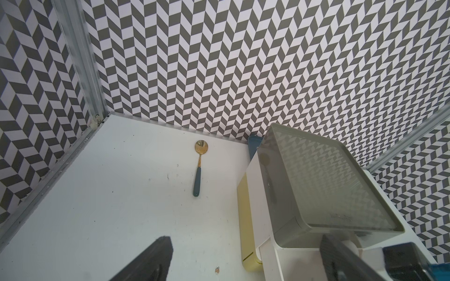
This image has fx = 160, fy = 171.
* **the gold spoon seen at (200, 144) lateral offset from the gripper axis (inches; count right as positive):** -4.7
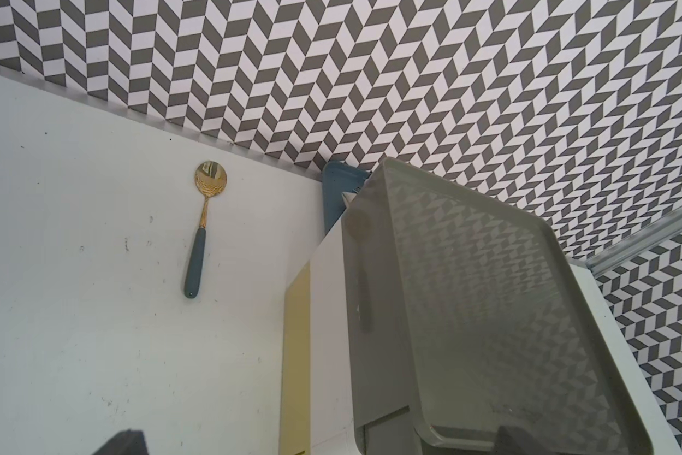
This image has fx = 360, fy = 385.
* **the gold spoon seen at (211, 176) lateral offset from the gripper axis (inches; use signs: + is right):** -4.7
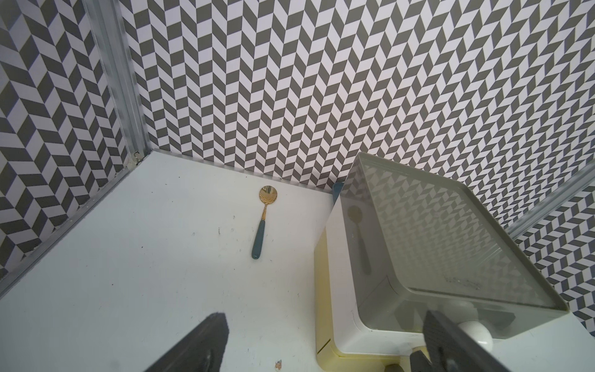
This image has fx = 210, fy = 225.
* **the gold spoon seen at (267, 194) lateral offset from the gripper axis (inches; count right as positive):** -4.4
